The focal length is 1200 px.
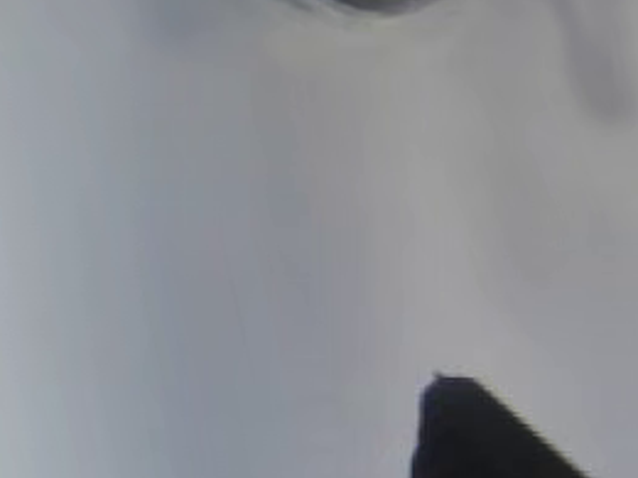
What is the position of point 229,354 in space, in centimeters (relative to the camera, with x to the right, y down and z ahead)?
(-2.3, 3.0, 31.2)

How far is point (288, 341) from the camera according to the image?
1.041ft

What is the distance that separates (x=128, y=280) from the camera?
0.994ft

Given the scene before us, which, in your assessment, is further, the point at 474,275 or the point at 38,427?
the point at 474,275

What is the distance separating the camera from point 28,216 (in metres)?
0.29

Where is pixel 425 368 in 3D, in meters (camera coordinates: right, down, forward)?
(0.027, 0.034, 0.330)

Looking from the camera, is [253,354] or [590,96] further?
[590,96]

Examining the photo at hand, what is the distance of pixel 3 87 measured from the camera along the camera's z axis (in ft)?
0.95

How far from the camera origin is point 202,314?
31.0 cm

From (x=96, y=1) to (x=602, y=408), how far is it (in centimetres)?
17.4

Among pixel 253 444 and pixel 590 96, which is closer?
pixel 253 444

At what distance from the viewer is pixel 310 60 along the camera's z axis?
316 mm

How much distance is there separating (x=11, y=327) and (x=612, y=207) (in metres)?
0.17

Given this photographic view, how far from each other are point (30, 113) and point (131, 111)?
0.03m

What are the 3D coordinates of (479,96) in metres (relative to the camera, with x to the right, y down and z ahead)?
(0.043, -0.038, 0.331)

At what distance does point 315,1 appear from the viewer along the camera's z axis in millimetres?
298

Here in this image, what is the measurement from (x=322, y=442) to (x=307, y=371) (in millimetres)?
19

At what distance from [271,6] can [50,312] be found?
9.7cm

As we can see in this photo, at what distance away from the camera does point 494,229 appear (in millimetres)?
334

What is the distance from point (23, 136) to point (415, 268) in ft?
0.36

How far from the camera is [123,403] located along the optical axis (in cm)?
30.4
